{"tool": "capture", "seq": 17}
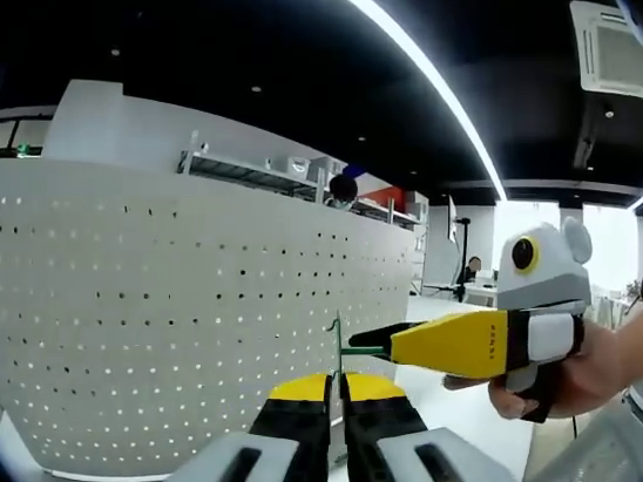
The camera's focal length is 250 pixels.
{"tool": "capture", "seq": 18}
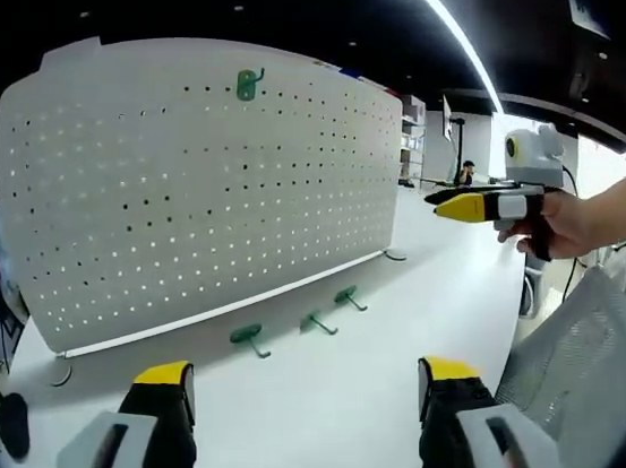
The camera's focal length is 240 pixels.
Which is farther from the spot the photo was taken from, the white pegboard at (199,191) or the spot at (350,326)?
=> The spot at (350,326)
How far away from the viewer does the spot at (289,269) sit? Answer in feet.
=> 1.3 feet
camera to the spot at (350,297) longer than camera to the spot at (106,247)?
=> Yep
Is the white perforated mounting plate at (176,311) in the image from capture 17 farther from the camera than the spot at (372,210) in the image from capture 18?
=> Nope
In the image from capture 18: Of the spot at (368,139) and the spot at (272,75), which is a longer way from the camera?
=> The spot at (368,139)
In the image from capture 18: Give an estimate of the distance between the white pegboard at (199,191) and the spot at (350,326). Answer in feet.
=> 0.9 feet
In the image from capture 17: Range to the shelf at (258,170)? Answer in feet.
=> 7.9 feet
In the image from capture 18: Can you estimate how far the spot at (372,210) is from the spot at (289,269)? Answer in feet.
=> 0.7 feet
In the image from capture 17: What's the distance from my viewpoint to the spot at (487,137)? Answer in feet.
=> 9.0 feet
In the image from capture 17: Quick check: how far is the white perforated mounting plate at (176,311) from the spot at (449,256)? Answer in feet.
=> 17.6 feet
